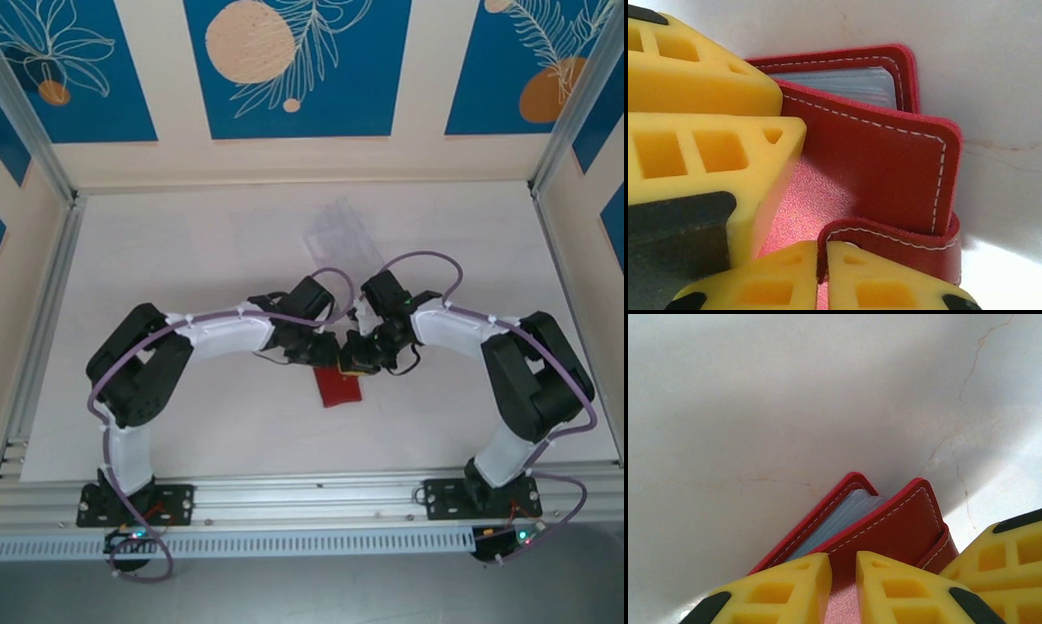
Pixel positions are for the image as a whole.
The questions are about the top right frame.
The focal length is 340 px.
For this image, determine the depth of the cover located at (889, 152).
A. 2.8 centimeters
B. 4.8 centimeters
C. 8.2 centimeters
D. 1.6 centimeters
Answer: C
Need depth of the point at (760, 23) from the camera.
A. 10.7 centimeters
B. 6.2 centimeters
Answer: A
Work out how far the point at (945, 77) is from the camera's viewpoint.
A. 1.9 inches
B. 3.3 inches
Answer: B
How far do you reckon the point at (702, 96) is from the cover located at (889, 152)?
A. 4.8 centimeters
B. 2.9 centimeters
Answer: A
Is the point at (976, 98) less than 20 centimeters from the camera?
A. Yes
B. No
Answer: A
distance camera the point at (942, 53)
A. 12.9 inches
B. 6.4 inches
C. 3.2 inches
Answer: C
